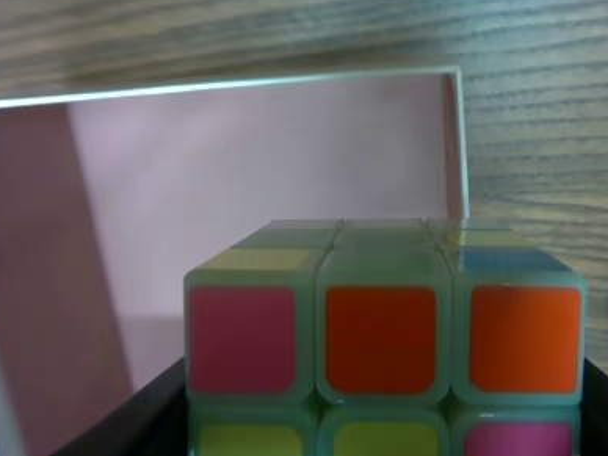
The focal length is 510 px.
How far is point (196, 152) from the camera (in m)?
0.26
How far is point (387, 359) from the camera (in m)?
0.07
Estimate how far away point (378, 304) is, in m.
0.07
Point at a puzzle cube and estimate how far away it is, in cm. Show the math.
Position in the image: (249, 289)
Edge pixels: (187, 325), (312, 325)
Span in pixels = 312 - 187 = 125 px
Real span ≈ 1.7 cm
Depth = focal length × real span / span in pixels = 510 × 1.7 / 125 = 6.9 cm
